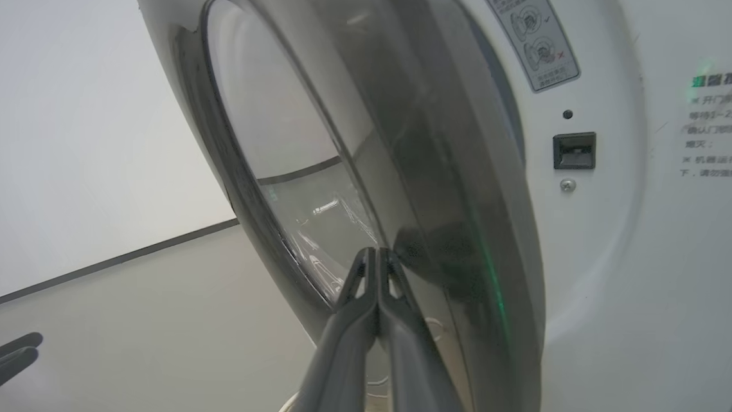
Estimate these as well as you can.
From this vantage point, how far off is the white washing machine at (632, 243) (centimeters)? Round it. About 14 cm
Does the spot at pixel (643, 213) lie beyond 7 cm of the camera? Yep
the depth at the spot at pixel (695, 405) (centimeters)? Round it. About 15 cm
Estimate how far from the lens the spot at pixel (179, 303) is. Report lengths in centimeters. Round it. About 97 cm
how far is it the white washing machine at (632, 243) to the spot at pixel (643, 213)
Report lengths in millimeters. About 18 mm
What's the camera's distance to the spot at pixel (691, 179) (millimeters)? About 114 mm
